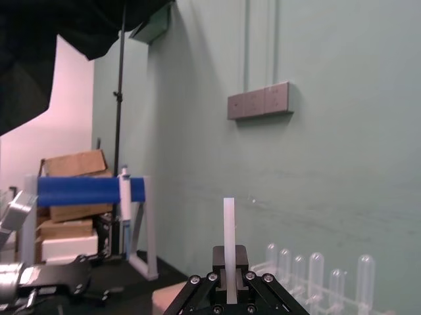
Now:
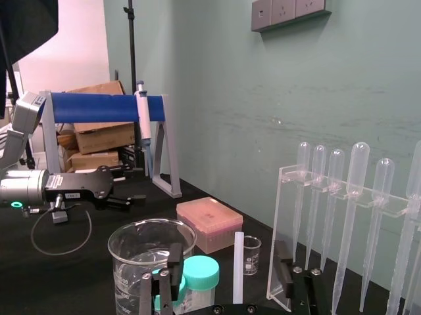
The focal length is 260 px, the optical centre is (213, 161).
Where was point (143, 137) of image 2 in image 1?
[123, 218]
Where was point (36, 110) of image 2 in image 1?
[27, 210]
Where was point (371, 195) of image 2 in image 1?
[329, 300]
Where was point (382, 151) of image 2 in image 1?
[345, 235]
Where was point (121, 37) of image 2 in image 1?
[107, 109]
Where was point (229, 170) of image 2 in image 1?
[206, 244]
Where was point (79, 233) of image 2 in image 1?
out of view
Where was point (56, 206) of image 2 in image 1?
[29, 305]
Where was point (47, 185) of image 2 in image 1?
[21, 280]
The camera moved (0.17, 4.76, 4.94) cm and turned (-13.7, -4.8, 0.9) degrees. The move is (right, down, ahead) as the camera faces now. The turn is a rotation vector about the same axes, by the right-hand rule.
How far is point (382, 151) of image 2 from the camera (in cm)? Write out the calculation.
In image 1: (345, 235)
Lens distortion: small
Corrected for the turn = (345, 235) rotated by (13.7, 4.8, -0.9) degrees = (369, 171)
Parallax in y = 171 − 151 = 20 px
Pixels from centre = 171 − 161 = 10 px
Depth = (focal length × move down − pixels from centre × move ahead) / parallax = (260 × 4.76 − 10 × 4.94) / 20 = (1237.6 − 49.4) / 20 = 1188.2 / 20 = 59.4 cm
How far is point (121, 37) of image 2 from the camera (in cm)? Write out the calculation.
In image 1: (107, 109)
Lens distortion: small
Corrected for the turn = (107, 109) rotated by (13.7, 4.8, -0.9) degrees = (123, 44)
Parallax in y = 44 − 37 = 7 px, too small to triangulate
Estimated depth ≈ 209.5 cm
